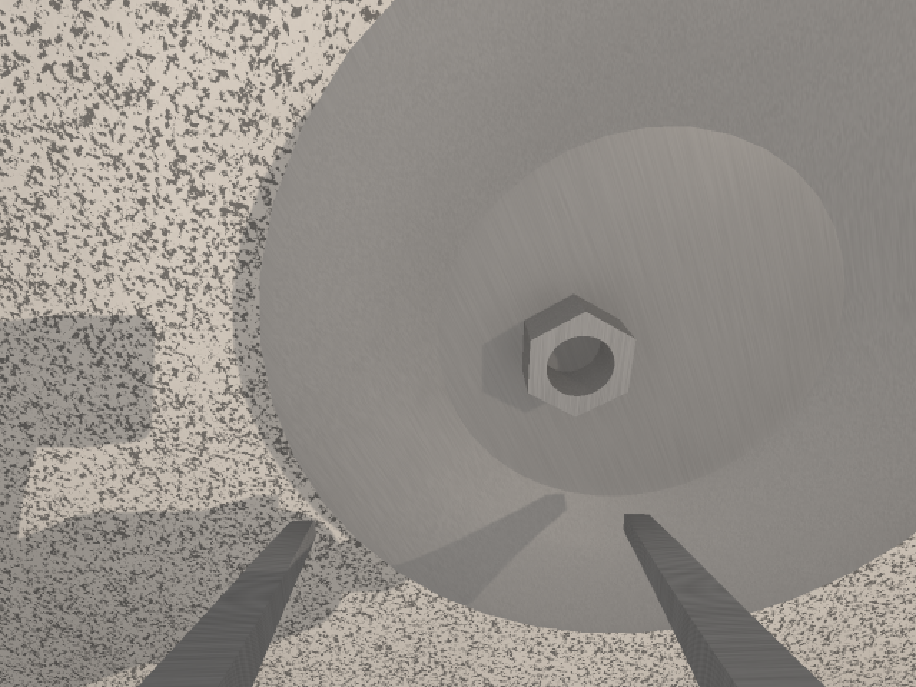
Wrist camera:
Q: Is the nut near [588, 378] to your left, gripper-wise? Reply YES or NO.
A: NO.
Q: Robot, how far are your fingertips from the plate near [644, 215]? (Unit: millimetres)
A: Something like 93 millimetres.
Q: Please give the three-axis offset from the jaws to the point at [822, 583]. (Unit: millimetres)
A: Head 107 millimetres to the right, 25 millimetres down and 8 millimetres forward.
Q: gripper pushed 40 millimetres where it points... still short of the point at [150, 322]? Reply YES or NO.
A: NO.
Q: Tell me the along-axis distance from the gripper's tips to the nut near [588, 378]. (Unit: millimetres)
A: Roughly 8 millimetres.
Q: How far ahead along the tool axis is the point at [878, 347] from the TCP? (Unit: millimetres)
A: About 9 millimetres, forward only.
Q: Which vertical adjustment, up or down in the camera picture, aims the jaws straight at the nut near [588, 378]?
A: Looks like up.
Q: As viewed from the wrist camera, by how much is the point at [878, 347] above or below the gripper's line? (Unit: millimetres)
A: Estimate: 48 millimetres up.
